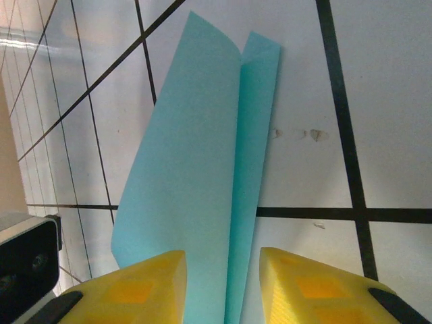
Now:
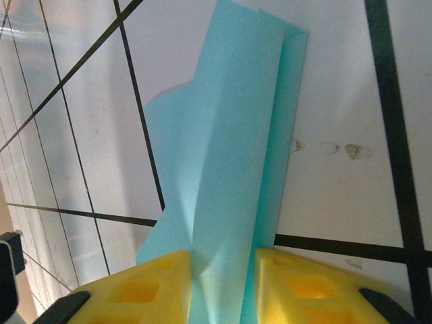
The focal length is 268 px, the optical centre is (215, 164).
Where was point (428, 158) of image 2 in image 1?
[365, 137]
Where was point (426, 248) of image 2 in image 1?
[367, 205]
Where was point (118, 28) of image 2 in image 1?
[141, 43]
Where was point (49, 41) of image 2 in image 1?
[81, 55]
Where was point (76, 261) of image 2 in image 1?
[91, 254]
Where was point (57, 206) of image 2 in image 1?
[76, 202]
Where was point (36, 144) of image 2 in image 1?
[60, 146]
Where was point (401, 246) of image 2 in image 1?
[351, 206]
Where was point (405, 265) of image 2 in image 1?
[354, 221]
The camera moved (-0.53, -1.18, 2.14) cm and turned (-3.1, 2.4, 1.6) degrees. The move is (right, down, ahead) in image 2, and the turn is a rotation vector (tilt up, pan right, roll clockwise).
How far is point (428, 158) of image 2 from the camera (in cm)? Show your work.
In image 1: (365, 137)
Lens distortion: small
Corrected for the turn = (365, 137) rotated by (3.1, -2.4, -1.6) degrees = (351, 119)
Parallax in x = 351 - 428 = -77 px
Pixels from centre = 351 - 215 = 136 px
Depth = (focal length × move right - pixels from centre × move ahead) / parallax = (268 × (-0.53) - 136 × 2.14) / (-77) = (-142.04 - 291.04) / (-77) = -433.08 / (-77) = 5.6 cm
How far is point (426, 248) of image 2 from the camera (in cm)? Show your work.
In image 1: (367, 205)
Lens distortion: small
Corrected for the turn = (367, 205) rotated by (3.1, -2.4, -1.6) degrees = (352, 186)
Parallax in x = 352 - 426 = -74 px
Pixels from centre = 352 - 215 = 137 px
Depth = (focal length × move right - pixels from centre × move ahead) / parallax = (268 × (-0.53) - 137 × 2.14) / (-74) = (-142.04 - 293.18) / (-74) = -435.22 / (-74) = 5.9 cm
